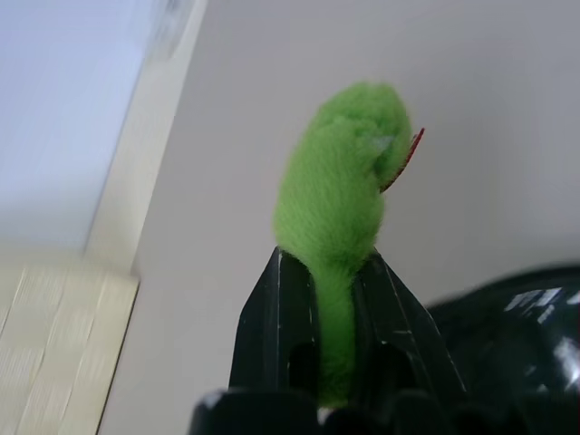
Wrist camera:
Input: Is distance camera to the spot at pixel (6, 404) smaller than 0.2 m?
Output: nope
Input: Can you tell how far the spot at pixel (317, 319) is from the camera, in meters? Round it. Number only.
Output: 0.06
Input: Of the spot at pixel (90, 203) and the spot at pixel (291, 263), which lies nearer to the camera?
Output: spot at pixel (291, 263)
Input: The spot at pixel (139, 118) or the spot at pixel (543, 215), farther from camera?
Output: spot at pixel (139, 118)
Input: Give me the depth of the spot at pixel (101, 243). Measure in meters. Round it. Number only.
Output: 0.46
